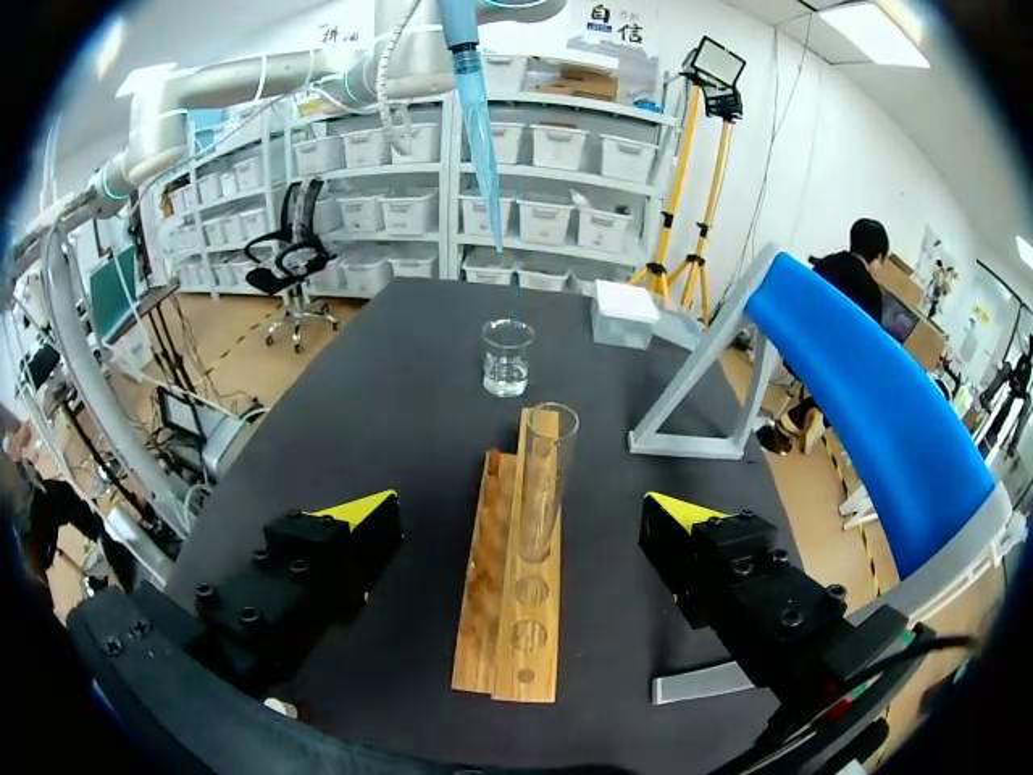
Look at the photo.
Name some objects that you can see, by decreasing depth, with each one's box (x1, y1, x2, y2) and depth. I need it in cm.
1. white storage bin: [463, 249, 516, 286]; 199.9 cm
2. white storage bin: [516, 255, 570, 292]; 199.7 cm
3. white storage bin: [389, 245, 439, 279]; 193.9 cm
4. white storage bin: [339, 194, 384, 232]; 171.4 cm
5. white storage bin: [381, 191, 436, 236]; 168.4 cm
6. white storage bin: [460, 192, 513, 236]; 168.0 cm
7. white storage bin: [578, 208, 631, 252]; 167.3 cm
8. white storage bin: [518, 195, 575, 245]; 164.2 cm
9. black office chair: [244, 179, 339, 352]; 158.3 cm
10. white storage bin: [344, 129, 389, 168]; 147.6 cm
11. white storage bin: [391, 124, 441, 165]; 146.7 cm
12. white storage bin: [294, 134, 345, 176]; 145.9 cm
13. white storage bin: [531, 124, 589, 171]; 143.2 cm
14. white storage bin: [491, 123, 525, 165]; 142.1 cm
15. white storage bin: [600, 134, 659, 182]; 142.0 cm
16. white storage bin: [591, 281, 660, 350]; 53.7 cm
17. glass beaker: [483, 318, 534, 397]; 43.1 cm

